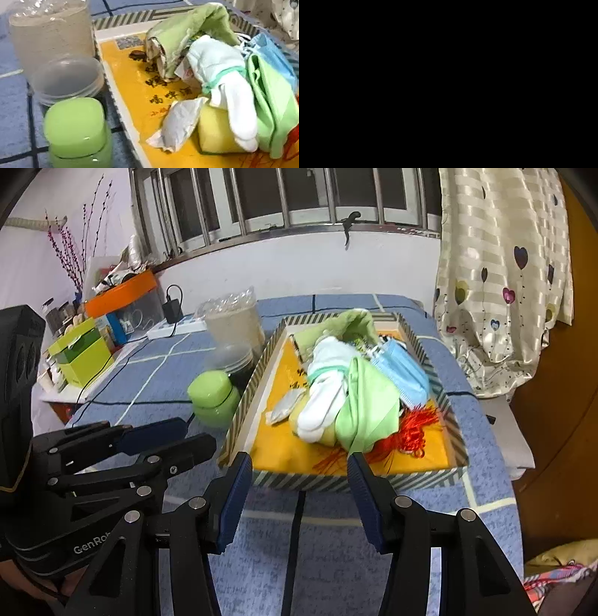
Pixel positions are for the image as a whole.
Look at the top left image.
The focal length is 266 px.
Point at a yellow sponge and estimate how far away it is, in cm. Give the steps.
Position in the image: (217, 133)
Edge pixels: (202, 107), (224, 153)
Apparent size = √((224 − 202)² + (153 − 107)²) = 51 px
Physical size ≈ 4.6 cm
Depth = focal length × physical size ÷ apparent size = 266 × 4.6 ÷ 51 = 24.0 cm
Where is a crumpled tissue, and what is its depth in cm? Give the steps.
Position in the image: (176, 122)
Edge pixels: (161, 149), (195, 98)
Apparent size = √((195 − 161)² + (149 − 98)²) = 61 px
Physical size ≈ 5.6 cm
Depth = focal length × physical size ÷ apparent size = 266 × 5.6 ÷ 61 = 24.4 cm
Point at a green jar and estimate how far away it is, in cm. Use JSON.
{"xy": [79, 139], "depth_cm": 17.6}
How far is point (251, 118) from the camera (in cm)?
20.9
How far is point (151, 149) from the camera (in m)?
0.244
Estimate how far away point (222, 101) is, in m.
0.231
